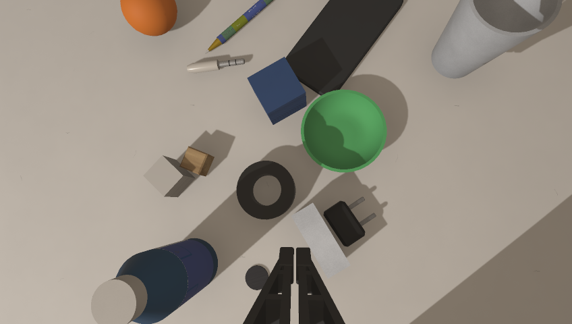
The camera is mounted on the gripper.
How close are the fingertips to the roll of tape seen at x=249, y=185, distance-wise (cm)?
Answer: approximately 16.8 cm
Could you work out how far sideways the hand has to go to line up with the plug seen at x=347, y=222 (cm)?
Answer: right: 4.9 cm
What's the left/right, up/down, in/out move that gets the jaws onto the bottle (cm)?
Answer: left: 9.7 cm, down: 5.0 cm, forward: 5.7 cm
